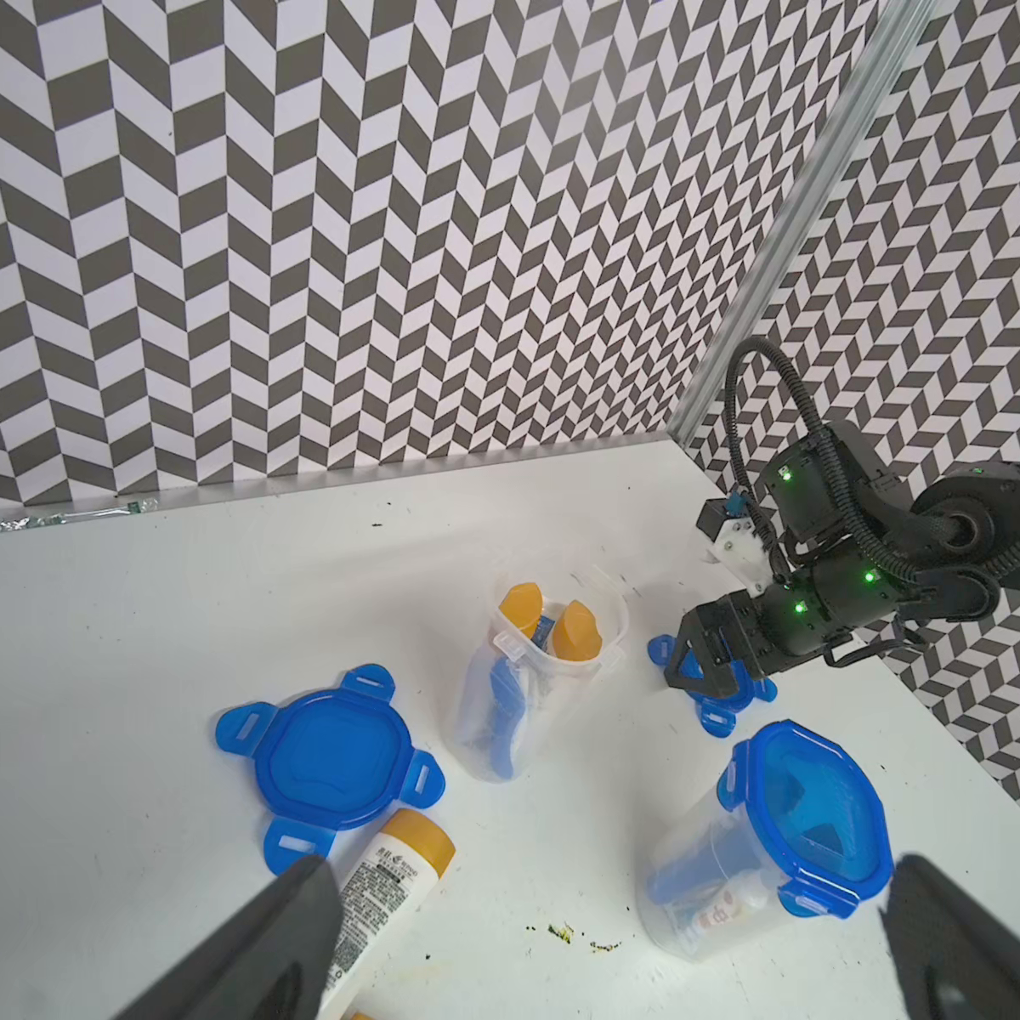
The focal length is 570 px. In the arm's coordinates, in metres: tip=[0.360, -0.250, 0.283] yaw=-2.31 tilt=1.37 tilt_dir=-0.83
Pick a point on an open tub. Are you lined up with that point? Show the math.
Open tub: at (515, 698)
Spot straight below the gripper: below the image
Offset right in the image ≈ 0.028 m
Offset up in the image ≈ 0.154 m
Image right, in the arm's axes = (cos(yaw), sin(yaw)) = (cos(-2.31), sin(-2.31)) = (-0.674, -0.739)
Image up, in the arm's axes = (-sin(yaw), cos(yaw)) = (0.739, -0.674)
Move = offset right · image right + offset up · image up = 0.028 · (-0.674, -0.739) + 0.154 · (0.739, -0.674) = (0.095, -0.124) m
Goal = tip + move = (0.360, -0.250) + (0.095, -0.124) = (0.455, -0.374) m
Distance to move = √(0.095² + (-0.124)²) = 0.156 m
Lined up (within 0.02 m)? 0.156 ≥ 0.02, so no
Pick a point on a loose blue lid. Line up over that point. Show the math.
Loose blue lid: at (328, 763)
Spot straight below the gripper: below the image
Offset right in the image ≈ -0.061 m
Offset up in the image ≈ 0.144 m
Image right, in the arm's axes = (cos(yaw), sin(yaw)) = (cos(-2.31), sin(-2.31)) = (-0.674, -0.739)
Image up, in the arm's axes = (-sin(yaw), cos(yaw)) = (0.739, -0.674)
Move = offset right · image right + offset up · image up = -0.061 · (-0.674, -0.739) + 0.144 · (0.739, -0.674) = (0.148, -0.052) m
Goal = tip + move = (0.360, -0.250) + (0.148, -0.052) = (0.508, -0.302) m
Distance to move = √(0.148² + (-0.052)²) = 0.157 m
Lined up to begin with (within 0.02 m)? 0.157 ≥ 0.02, so no
